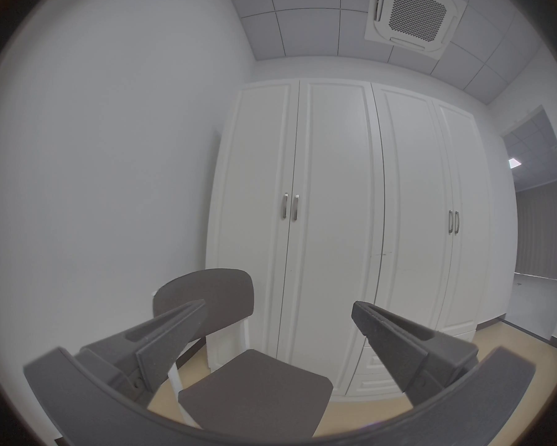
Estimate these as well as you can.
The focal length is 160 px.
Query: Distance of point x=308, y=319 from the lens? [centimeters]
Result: Depth: 62.7 centimeters.
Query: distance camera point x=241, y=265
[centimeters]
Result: About 69.7 centimeters from the camera.
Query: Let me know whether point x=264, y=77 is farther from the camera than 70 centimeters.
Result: yes
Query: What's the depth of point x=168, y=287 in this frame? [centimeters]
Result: 34.0 centimeters, roughly.
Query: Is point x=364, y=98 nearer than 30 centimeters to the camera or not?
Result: no
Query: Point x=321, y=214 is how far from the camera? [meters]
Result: 0.646 meters or so.
